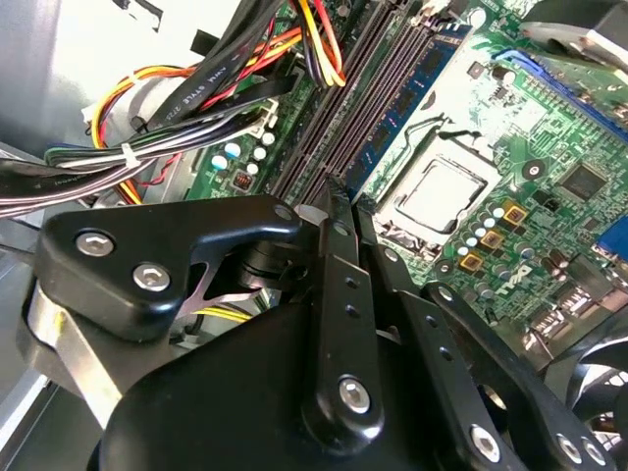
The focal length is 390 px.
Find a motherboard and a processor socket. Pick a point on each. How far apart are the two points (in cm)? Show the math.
Motherboard: pixel (478, 136), depth ~ 19.3 cm
Processor socket: pixel (447, 179), depth ~ 20.3 cm
Offset across the image ~ 2.3 cm
Depth offset = 20.3 - 19.3 = 1.0 cm
Straight-line distance = sqrt(offset across the image**2 + depth offset**2) = sqrt(2.3**2 + 1.0**2) = 2.5 cm
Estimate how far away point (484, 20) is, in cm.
16.7
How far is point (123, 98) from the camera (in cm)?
19.9
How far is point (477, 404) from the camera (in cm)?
7.3
